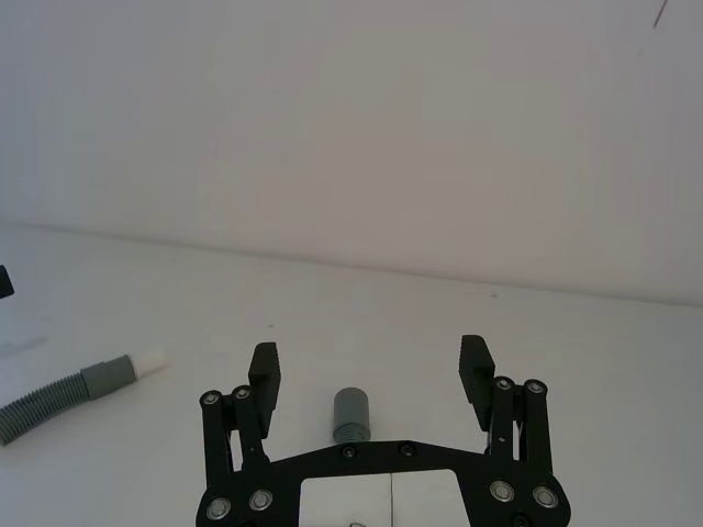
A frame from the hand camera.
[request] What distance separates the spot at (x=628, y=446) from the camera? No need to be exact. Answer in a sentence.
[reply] It's about 34 cm away.
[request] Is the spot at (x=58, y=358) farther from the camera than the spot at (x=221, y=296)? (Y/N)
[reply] N
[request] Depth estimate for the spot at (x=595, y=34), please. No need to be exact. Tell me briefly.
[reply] About 42 cm from the camera.
